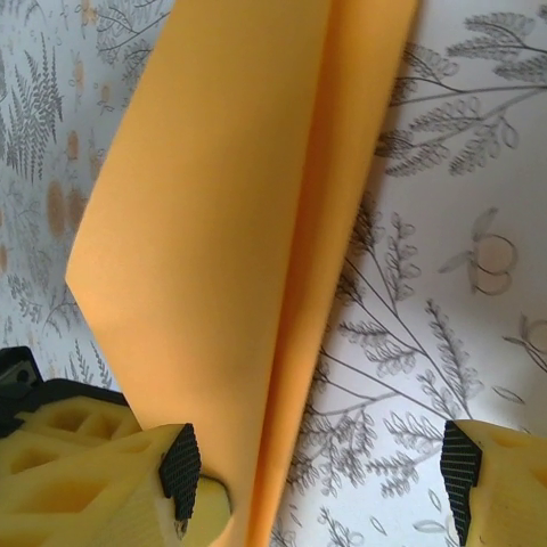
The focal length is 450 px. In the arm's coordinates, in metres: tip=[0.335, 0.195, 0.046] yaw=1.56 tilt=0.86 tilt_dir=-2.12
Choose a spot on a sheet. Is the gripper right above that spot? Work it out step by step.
Sheet: pixel (233, 228)
Going straight down, the gripper lands at: (411, 402)
Error right in the picture: about -0.019 m
Error up in the picture: about 0.046 m
Picture right, in the arm's axes = (cos(yaw), sin(yaw)) = (cos(1.56), sin(1.56)) = (0.011, 1.000)
Picture up, in the arm's axes = (-sin(yaw), cos(yaw)) = (-1.000, 0.011)
Move = error right * picture right + error up * picture up = -0.019 * (0.011, 1.000) + 0.046 * (-1.000, 0.011) = (-0.046, -0.018) m
New position = tip + move = (0.335, 0.195) + (-0.046, -0.018) = (0.289, 0.177) m
Length of the move = sqrt((-0.046)^2 + (-0.018)^2) = 0.049 m
Lined up (within 0.02 m)? 0.049 >= 0.02, so no
